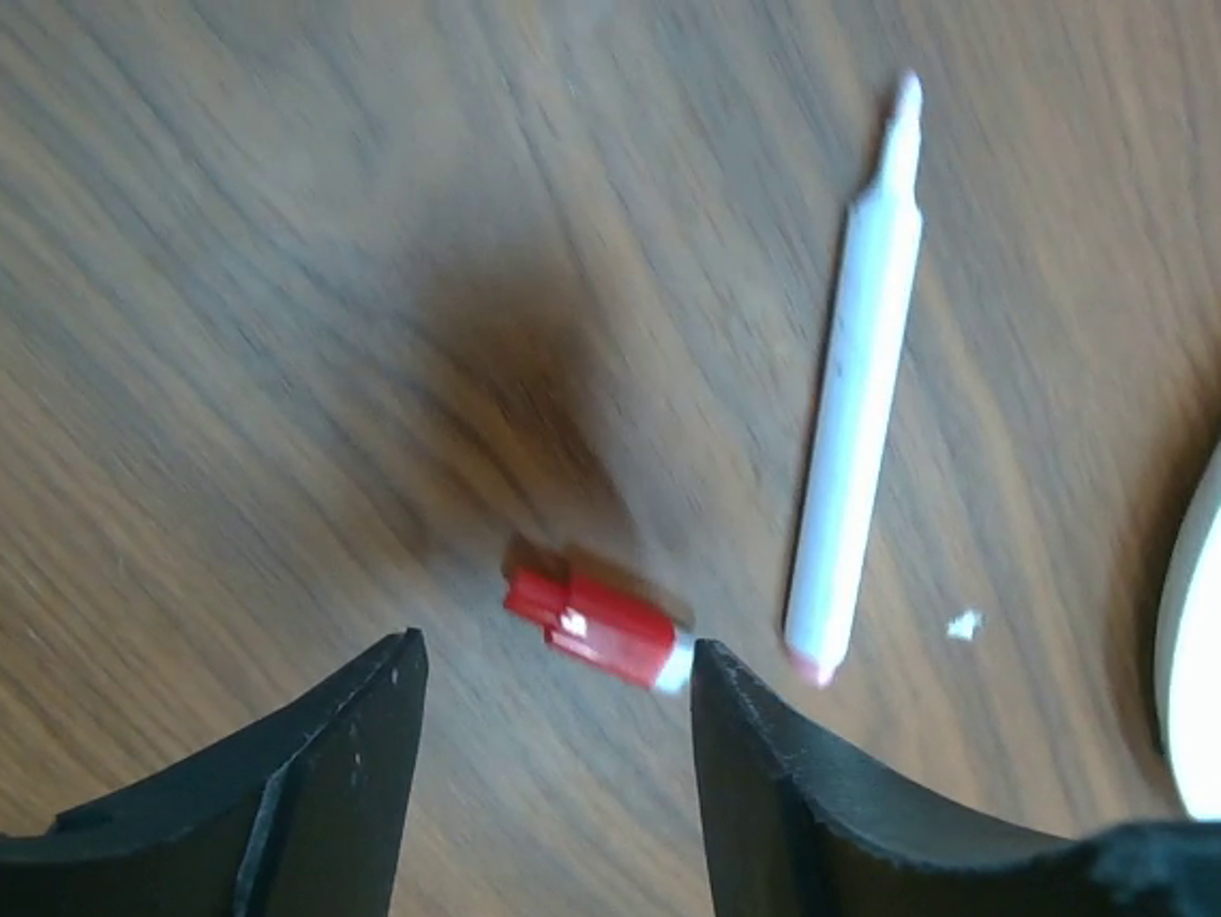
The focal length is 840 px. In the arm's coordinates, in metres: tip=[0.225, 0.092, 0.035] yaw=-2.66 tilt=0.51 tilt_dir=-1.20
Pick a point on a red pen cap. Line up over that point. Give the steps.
Red pen cap: at (594, 622)
Where the gripper would land: (552, 618)
Gap right in the image ≈ 0.008 m
Gap up in the image ≈ -0.001 m
Image right, in the arm's axes = (cos(yaw), sin(yaw)) = (cos(-2.66), sin(-2.66)) = (-0.886, -0.463)
Image up, in the arm's axes = (-sin(yaw), cos(yaw)) = (0.463, -0.886)
Move = gap right × image right + gap up × image up = 0.008 × (-0.886, -0.463) + (-0.001) × (0.463, -0.886) = (-0.008, -0.003) m
Goal = tip + move = (0.225, 0.092) + (-0.008, -0.003) = (0.217, 0.089) m
Distance to move = √((-0.008)² + (-0.003)²) = 0.009 m
Lined up to begin with (within 0.02 m)? 0.009 < 0.02, so yes
